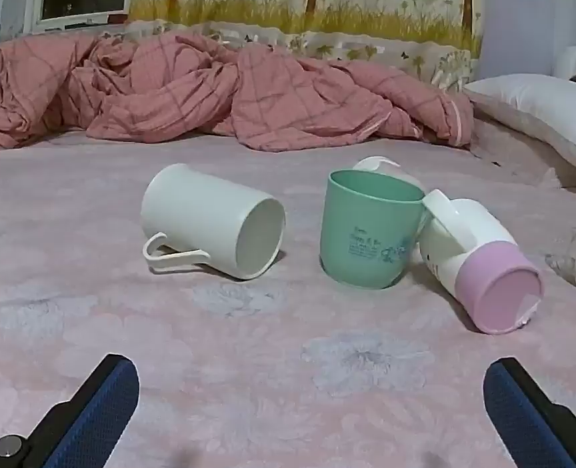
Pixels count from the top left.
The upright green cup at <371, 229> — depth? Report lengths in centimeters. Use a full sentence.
The distance from the camera to the upright green cup at <371, 229> is 32.8 cm.
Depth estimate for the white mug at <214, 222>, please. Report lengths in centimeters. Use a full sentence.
Measured from the camera, the white mug at <214, 222> is 32.1 cm away.
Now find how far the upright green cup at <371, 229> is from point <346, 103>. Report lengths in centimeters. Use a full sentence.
Point <346, 103> and the upright green cup at <371, 229> are 80.4 cm apart.
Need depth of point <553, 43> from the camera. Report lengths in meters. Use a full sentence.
Measured from the camera, point <553, 43> is 1.241 m away.
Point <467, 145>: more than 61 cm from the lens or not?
yes
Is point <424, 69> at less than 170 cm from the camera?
yes
